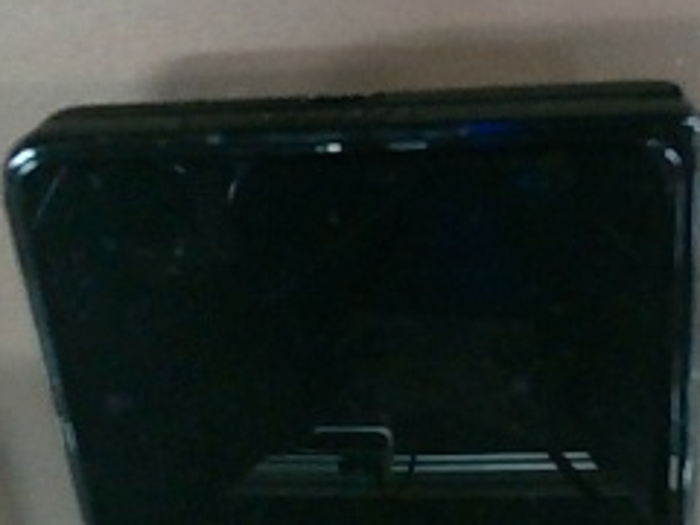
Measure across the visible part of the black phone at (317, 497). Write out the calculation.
True span ≈ 6.9 cm
Edge pixels: (85, 508), (688, 480)
Span in pixels = √((688 - 85)² + (508 - 480)²) = 604 px
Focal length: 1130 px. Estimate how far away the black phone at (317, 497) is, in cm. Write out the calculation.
Depth = focal length · true span / span in pixels = 1130 · 6.9 / 604 = 12.9 cm
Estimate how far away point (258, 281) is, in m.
0.12
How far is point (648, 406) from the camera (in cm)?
12.3
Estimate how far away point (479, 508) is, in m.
0.13
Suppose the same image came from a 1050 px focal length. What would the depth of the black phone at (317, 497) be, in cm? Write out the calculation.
Depth = focal length · true span / span in pixels = 1050 · 6.9 / 604 = 12.0 cm
